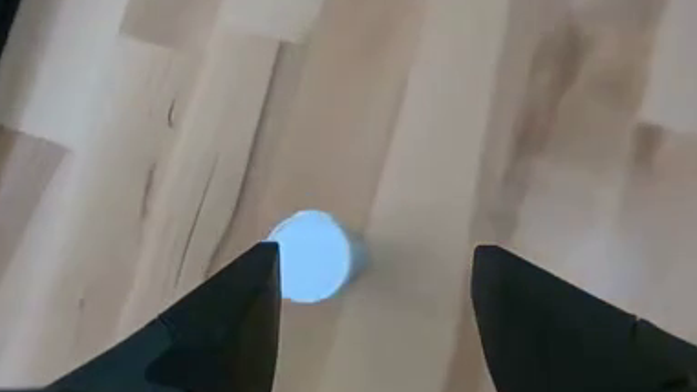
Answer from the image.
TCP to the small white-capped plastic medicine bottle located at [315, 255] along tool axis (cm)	5.7
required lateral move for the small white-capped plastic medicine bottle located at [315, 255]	left
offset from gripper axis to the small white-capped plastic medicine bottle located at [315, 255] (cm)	left: 1.3, down: 2.8
